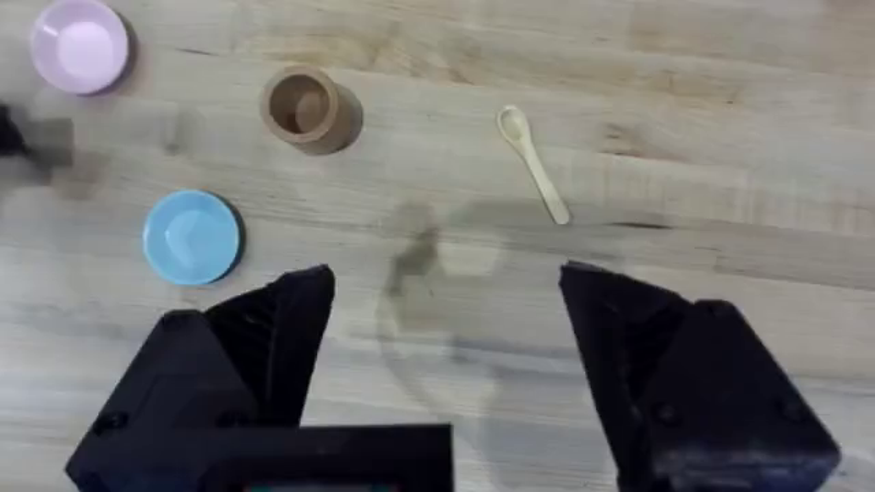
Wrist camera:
Straight-line distance, the wooden spoon at (532, 163) to the light blue plate at (192, 235): 29.2 cm.
The span of the light blue plate at (192, 235) from edge to edge is 8.3 cm.
